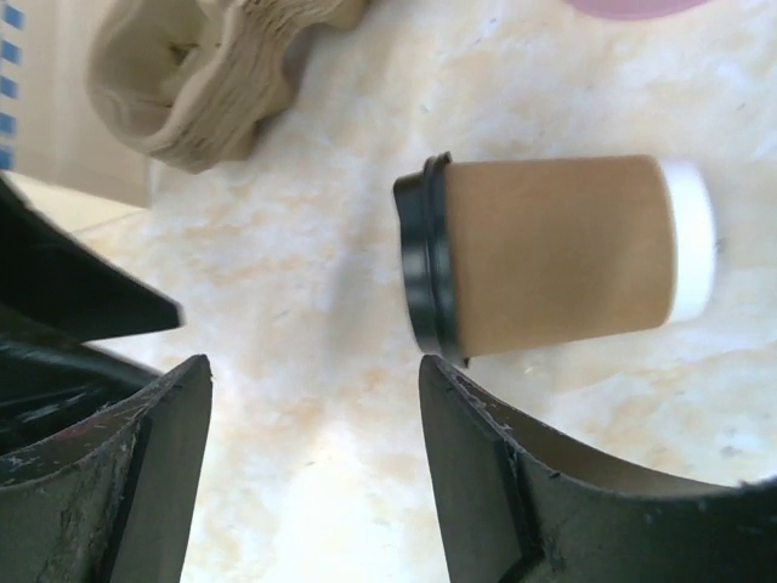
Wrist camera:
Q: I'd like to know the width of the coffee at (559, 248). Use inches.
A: around 2.6 in
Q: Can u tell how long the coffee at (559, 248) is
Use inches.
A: around 4.2 in
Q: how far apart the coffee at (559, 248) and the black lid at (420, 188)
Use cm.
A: around 5.3 cm
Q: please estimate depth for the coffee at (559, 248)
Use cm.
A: around 18.2 cm
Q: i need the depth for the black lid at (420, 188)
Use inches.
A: around 7.6 in
